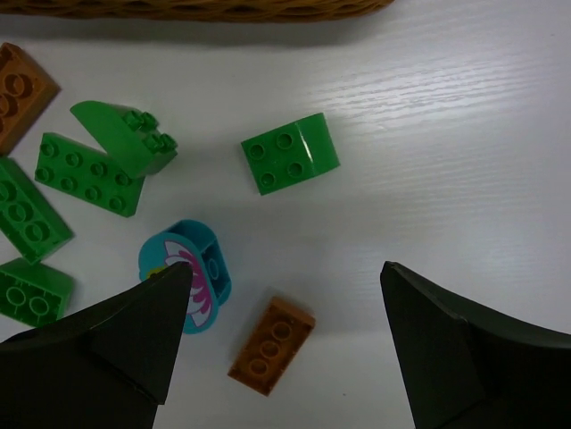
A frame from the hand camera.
Question: If someone named the wrong side of the green brick at (72, 167) for the orange brick at (284, 326) from the camera's view, which side would the error say: right or left?
(A) left
(B) right
Answer: (A) left

Question: In the camera's view, should the gripper head right or left to get from the green brick at (72, 167) to the orange brick at (284, 326)?
(A) right
(B) left
Answer: (A) right

Question: If paint floods the photo upward from the bottom, does the orange brick at (284, 326) stay clear of it longer than the green brick at (72, 167)?
(A) yes
(B) no
Answer: (B) no

